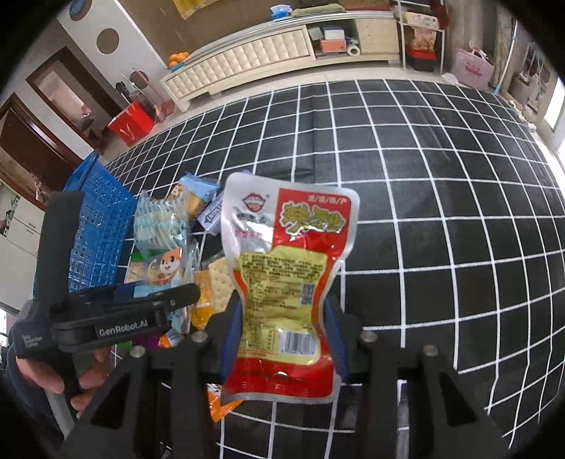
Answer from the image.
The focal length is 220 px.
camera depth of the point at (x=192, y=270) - 0.200 m
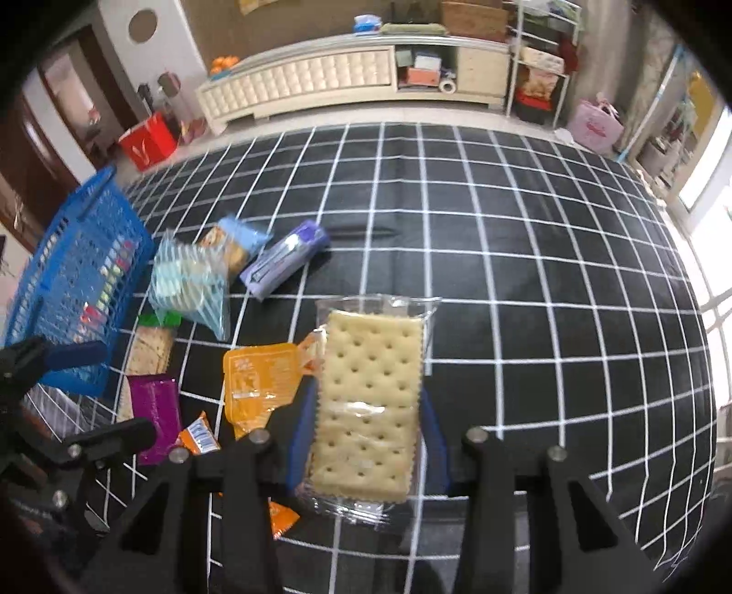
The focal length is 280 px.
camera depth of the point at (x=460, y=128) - 0.317 m
